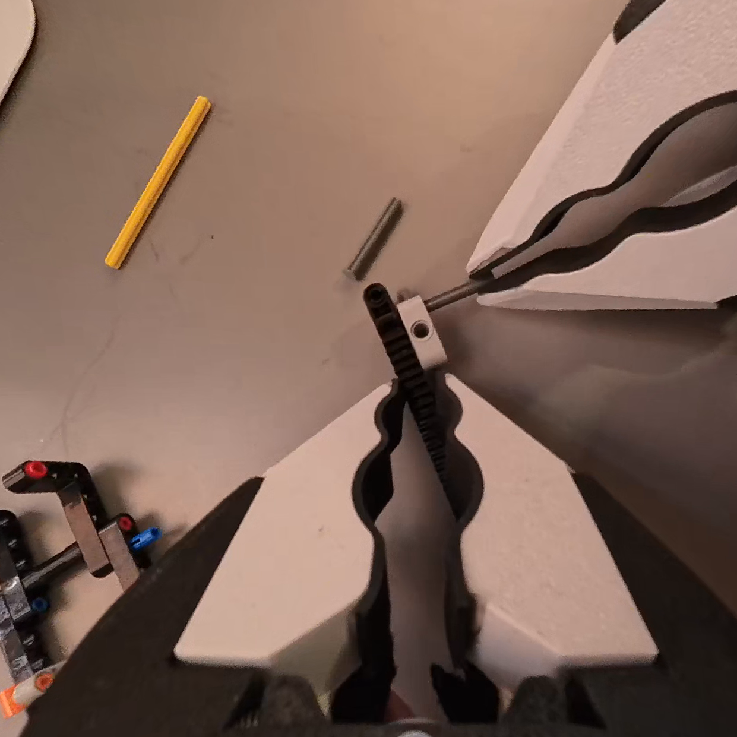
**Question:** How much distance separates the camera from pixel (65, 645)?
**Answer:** 16.3 cm

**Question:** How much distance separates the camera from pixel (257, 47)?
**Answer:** 20.5 cm

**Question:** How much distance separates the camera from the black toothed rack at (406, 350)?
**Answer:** 14.8 cm

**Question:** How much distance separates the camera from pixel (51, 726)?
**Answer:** 5.5 cm

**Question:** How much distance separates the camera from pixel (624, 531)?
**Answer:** 7.5 cm

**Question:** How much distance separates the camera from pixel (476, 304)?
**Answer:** 16.1 cm

